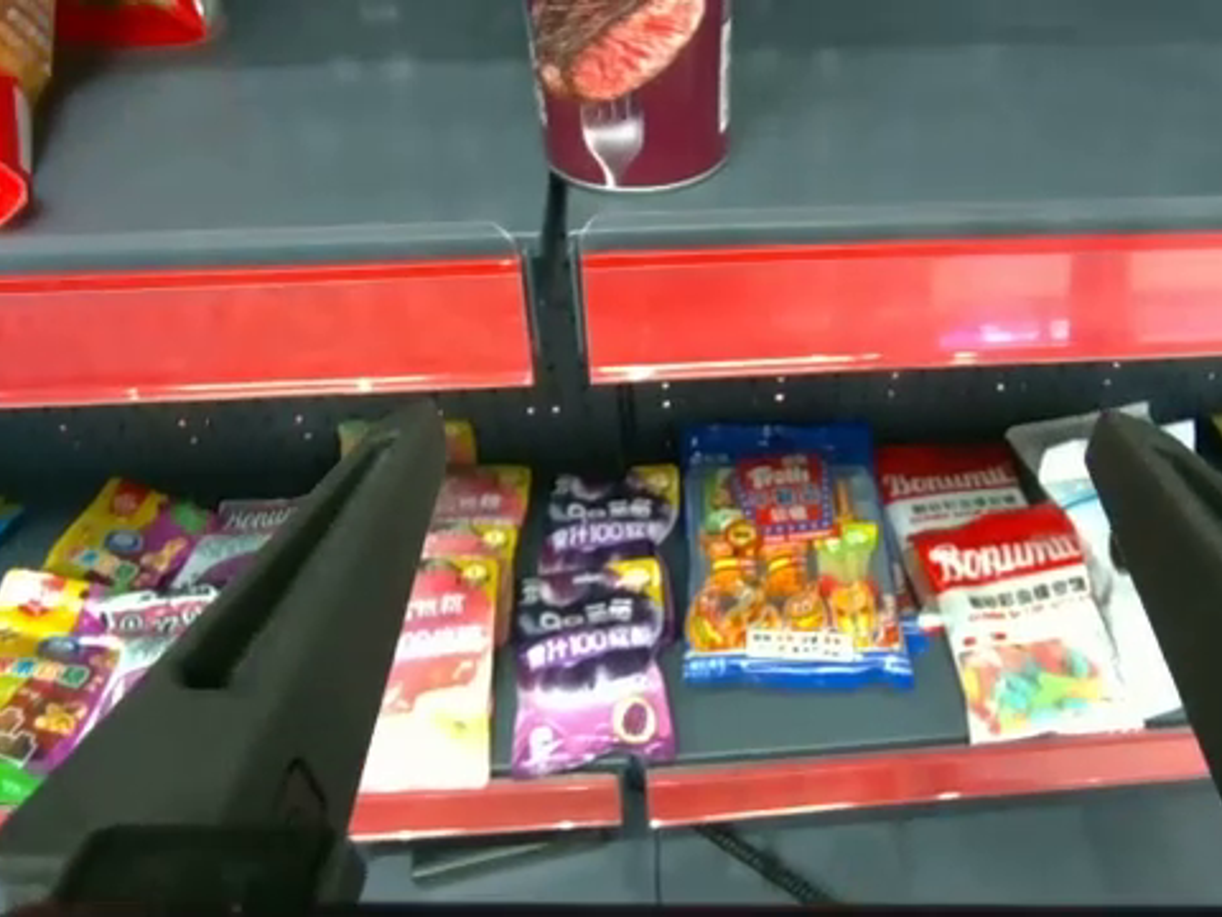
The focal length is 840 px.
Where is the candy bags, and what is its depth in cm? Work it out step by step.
Position in the image: (772, 561)
Opposite edges: (690, 555), (886, 557)
Span in the image = √((886 − 690)² + (557 − 555)²) = 196 px
Real span ≈ 15.0 cm
Distance from the camera = focal length × real span ÷ span in the image = 840 × 15.0 ÷ 196 = 64.3 cm
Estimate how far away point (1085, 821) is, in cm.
93.3
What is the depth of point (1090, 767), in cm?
58.7
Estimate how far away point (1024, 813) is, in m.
0.937
